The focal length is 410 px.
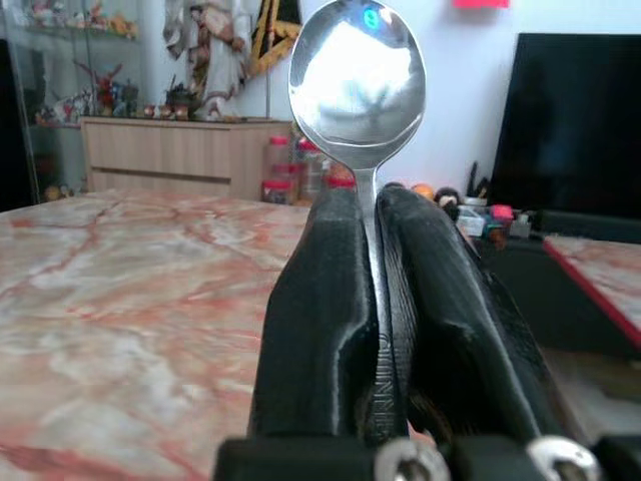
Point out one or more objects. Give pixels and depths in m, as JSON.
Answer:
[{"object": "spoon", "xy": [357, 70], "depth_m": 0.113}]

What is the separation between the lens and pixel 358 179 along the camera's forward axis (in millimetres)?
108

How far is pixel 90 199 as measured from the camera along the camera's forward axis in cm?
90.2

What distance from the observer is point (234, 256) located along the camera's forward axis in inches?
23.70

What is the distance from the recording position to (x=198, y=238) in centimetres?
67.1

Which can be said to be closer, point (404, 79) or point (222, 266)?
point (404, 79)

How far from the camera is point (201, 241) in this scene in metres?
0.661

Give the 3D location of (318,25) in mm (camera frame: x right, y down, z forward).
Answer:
(0, -59, 115)

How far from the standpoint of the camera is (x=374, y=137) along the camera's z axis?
112 mm

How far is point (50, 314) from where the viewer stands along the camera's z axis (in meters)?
0.412

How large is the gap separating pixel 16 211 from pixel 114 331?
1.911 feet

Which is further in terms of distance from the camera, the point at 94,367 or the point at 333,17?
the point at 94,367

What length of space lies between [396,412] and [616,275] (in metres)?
0.717

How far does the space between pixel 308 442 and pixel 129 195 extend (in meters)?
0.999

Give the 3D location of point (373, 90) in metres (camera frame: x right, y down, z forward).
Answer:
(0.015, -0.040, 0.112)

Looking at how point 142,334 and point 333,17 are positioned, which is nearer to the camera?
point 333,17

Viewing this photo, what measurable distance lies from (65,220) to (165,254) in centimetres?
28.6

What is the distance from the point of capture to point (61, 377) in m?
0.320
